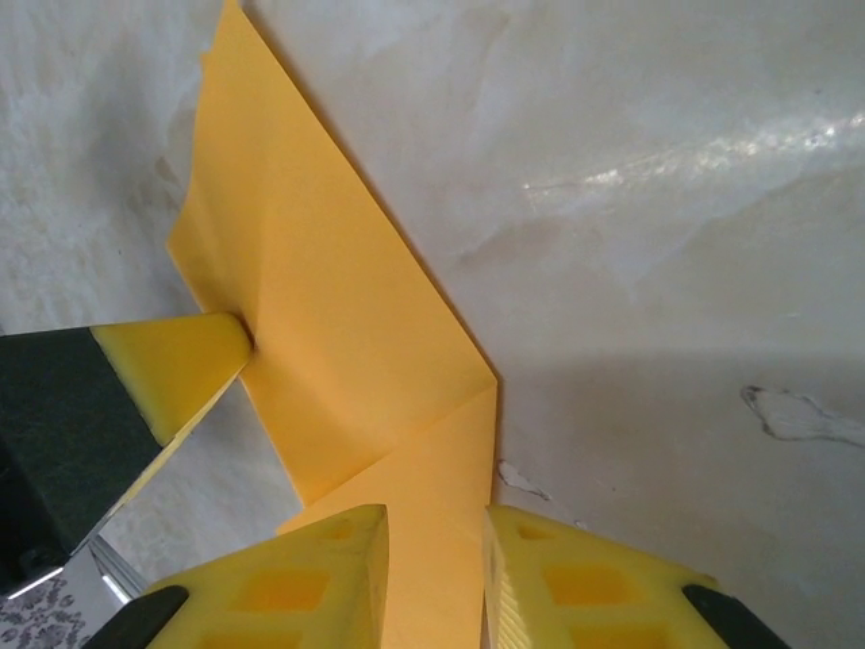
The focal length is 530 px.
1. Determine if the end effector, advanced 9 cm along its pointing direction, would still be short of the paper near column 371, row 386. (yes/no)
No.
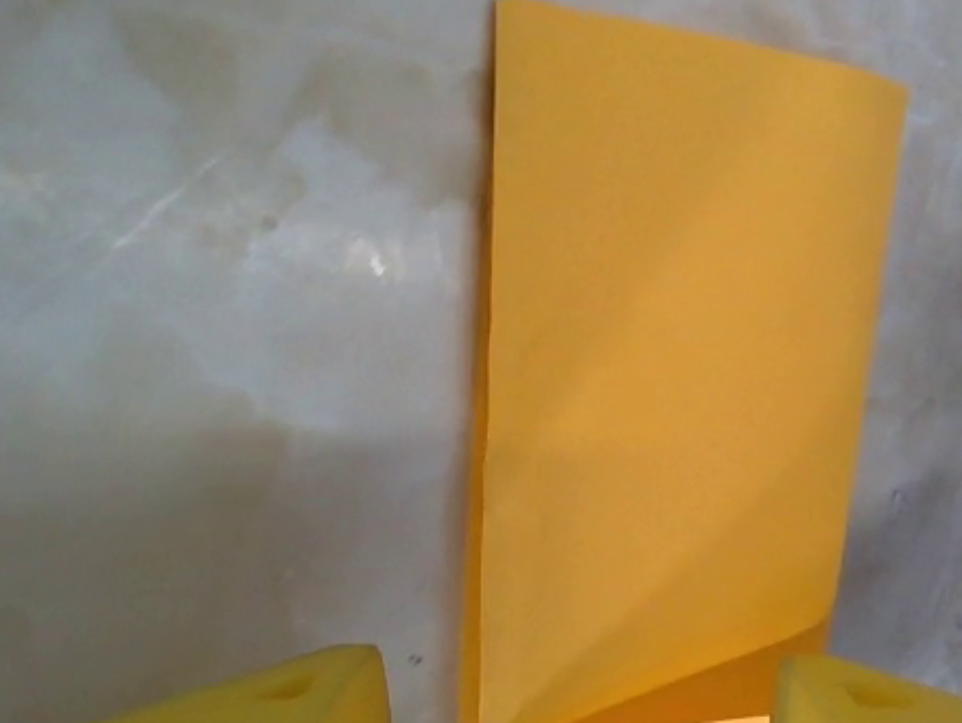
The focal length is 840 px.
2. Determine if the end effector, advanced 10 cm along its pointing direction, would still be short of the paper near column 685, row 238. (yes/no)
No.
